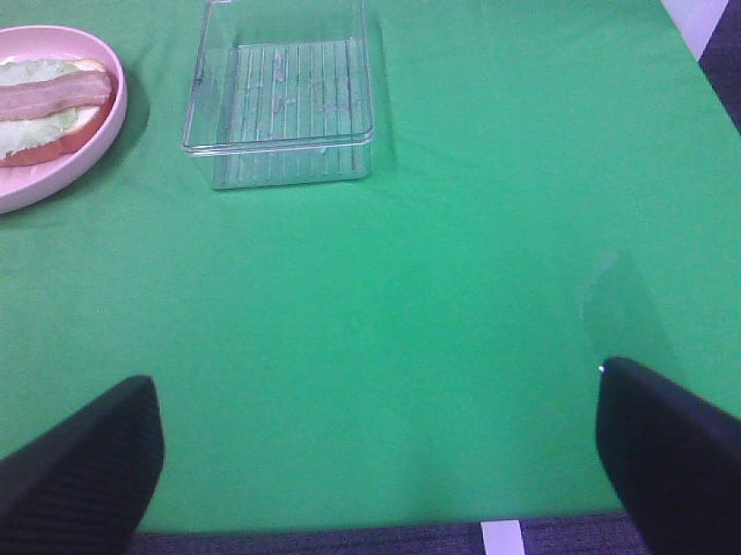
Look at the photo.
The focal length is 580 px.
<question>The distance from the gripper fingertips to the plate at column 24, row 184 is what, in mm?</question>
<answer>381 millimetres.</answer>
